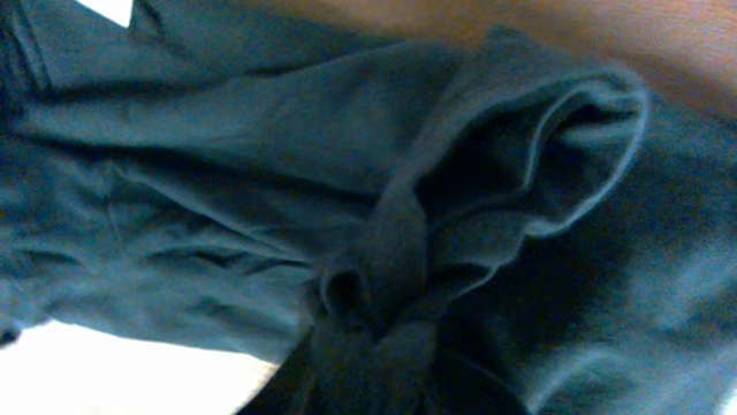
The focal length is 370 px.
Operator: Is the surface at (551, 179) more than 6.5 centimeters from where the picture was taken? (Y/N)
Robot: Y
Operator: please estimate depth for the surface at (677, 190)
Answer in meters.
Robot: 0.133 meters
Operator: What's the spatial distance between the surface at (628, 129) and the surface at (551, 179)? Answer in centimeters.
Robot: 2.9 centimeters
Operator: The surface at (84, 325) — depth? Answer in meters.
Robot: 0.237 meters
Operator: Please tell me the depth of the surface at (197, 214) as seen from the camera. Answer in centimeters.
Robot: 18.2 centimeters
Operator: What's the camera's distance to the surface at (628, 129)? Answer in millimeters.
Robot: 120 millimeters
